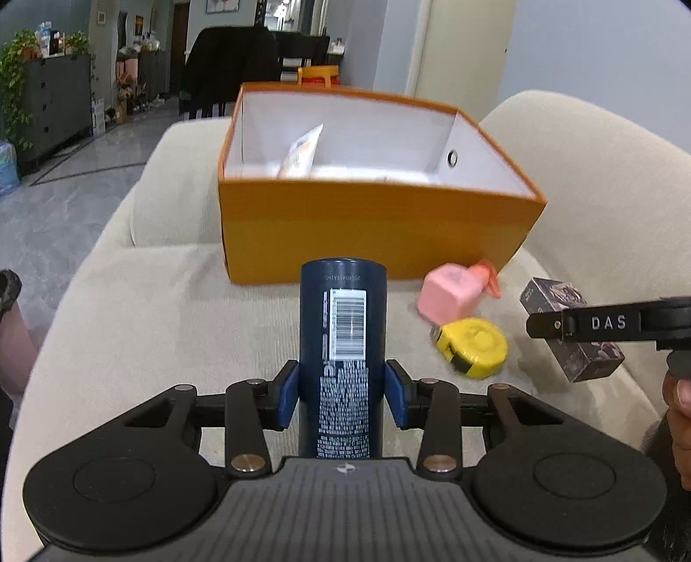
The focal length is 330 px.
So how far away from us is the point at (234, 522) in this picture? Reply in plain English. The z-distance from the camera to the point at (234, 522) is 1.7 inches.
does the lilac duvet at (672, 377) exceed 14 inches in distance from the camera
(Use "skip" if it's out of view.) skip
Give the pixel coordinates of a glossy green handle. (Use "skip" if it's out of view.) skip
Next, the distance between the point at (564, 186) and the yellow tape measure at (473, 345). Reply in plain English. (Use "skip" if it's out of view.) A straight line from the point at (564, 186) to the yellow tape measure at (473, 345) would be 13.9 inches long.
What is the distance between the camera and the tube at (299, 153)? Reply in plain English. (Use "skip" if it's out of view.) The distance from the camera to the tube at (299, 153) comes out to 13.5 inches.
